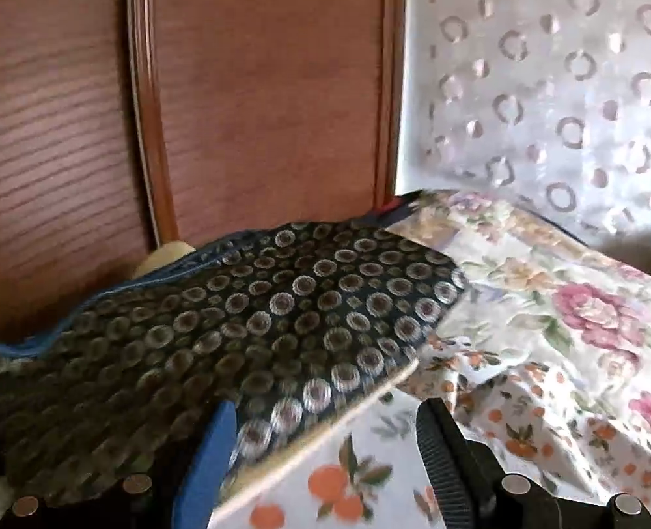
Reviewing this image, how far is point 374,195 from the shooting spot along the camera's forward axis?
1.27 m

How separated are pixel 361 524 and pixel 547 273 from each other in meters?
0.94

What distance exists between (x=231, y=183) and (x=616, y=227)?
65.63 inches

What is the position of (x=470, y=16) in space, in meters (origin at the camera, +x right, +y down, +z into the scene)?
(0.696, -1.232, 1.618)

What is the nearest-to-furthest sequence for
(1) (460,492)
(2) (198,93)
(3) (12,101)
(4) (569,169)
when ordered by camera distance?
(1) (460,492) < (3) (12,101) < (2) (198,93) < (4) (569,169)

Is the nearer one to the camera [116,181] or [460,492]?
[460,492]

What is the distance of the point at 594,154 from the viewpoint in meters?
1.48

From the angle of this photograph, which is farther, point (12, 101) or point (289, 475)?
point (12, 101)

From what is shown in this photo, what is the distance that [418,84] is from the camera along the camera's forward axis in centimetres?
197.4

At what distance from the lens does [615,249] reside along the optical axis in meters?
1.53

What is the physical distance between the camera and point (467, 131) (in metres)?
1.90

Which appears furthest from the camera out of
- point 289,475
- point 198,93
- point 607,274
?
point 607,274

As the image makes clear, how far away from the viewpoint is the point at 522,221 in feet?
3.78

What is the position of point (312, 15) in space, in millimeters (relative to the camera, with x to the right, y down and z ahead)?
(-30, -589, 823)

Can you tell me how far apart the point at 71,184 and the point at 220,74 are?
0.35 m

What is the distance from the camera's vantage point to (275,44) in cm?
78.9

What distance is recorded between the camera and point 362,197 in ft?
4.00

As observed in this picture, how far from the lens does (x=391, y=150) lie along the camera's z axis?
4.135 ft

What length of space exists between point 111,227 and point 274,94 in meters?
0.45

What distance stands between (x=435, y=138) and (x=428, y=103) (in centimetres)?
19.2

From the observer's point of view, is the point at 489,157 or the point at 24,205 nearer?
the point at 24,205

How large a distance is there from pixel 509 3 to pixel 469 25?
0.804ft

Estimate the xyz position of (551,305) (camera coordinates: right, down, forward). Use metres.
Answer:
(0.520, 0.083, 0.823)
